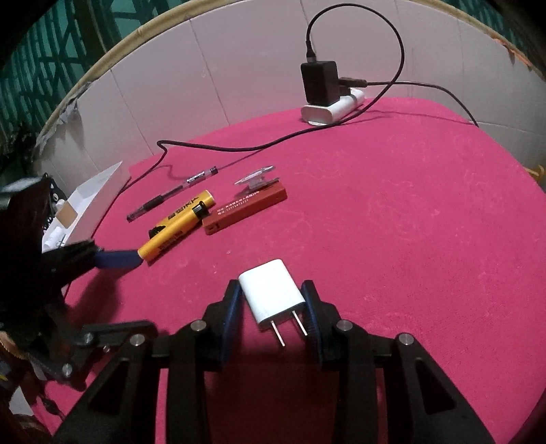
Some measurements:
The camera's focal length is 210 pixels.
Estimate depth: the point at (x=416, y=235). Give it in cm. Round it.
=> Somewhere near 13 cm.
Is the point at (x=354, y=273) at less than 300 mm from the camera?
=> Yes
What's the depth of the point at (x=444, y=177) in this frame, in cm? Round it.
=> I'd estimate 15 cm.
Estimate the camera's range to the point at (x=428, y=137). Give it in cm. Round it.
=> About 20 cm from the camera.
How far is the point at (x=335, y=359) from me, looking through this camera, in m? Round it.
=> Somewhere near 0.07 m.
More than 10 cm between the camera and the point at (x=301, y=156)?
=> Yes
